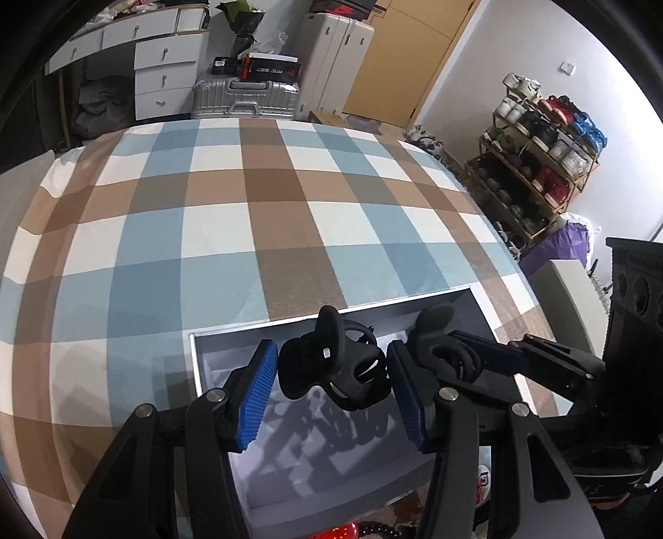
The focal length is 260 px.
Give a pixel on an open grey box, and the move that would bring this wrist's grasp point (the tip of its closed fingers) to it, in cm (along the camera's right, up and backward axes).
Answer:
(216, 373), offset (-6.8, -1.8, -0.2)

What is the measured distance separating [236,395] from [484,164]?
1705 millimetres

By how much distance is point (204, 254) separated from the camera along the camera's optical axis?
187 mm

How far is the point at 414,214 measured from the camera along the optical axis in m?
0.31

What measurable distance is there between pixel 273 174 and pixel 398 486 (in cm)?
30.0

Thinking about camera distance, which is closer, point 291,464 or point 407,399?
point 407,399

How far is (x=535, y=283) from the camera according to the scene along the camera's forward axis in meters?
0.35

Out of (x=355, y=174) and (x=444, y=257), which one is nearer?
(x=444, y=257)

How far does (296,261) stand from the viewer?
0.21m

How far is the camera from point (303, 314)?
18.7cm

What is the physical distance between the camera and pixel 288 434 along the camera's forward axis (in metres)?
0.14

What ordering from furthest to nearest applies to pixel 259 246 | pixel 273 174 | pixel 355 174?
1. pixel 355 174
2. pixel 273 174
3. pixel 259 246

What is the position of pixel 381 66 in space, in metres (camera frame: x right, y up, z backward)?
(0.366, 1.597, -1.341)

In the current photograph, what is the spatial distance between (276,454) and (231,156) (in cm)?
30.6

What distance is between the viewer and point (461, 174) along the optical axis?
1450 mm

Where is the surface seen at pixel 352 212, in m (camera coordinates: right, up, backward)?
(0.022, 0.077, -0.270)

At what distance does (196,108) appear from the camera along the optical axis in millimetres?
772

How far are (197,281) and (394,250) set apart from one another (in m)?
0.19
